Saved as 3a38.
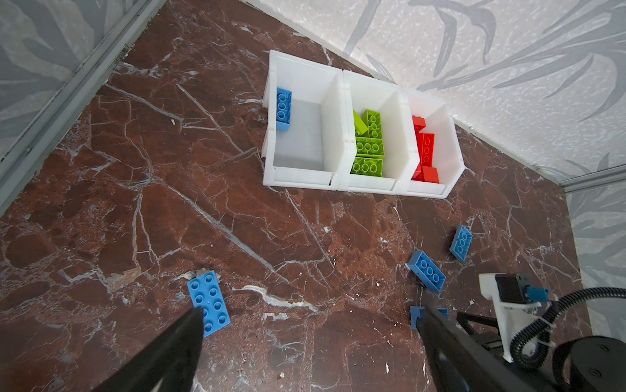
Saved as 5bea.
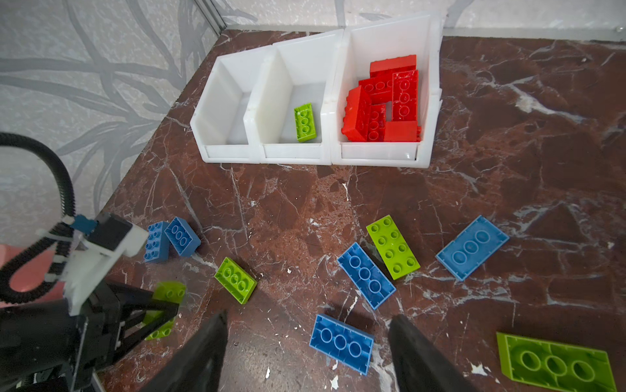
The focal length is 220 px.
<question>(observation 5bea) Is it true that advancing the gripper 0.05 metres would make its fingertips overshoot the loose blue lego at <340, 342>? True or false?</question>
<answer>false</answer>
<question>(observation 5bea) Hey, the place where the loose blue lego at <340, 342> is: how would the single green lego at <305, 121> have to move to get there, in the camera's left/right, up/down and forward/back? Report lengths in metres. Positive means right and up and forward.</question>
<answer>0.038, -0.265, -0.130</answer>
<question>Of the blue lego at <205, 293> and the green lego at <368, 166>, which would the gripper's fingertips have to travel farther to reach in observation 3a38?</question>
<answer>green lego</answer>
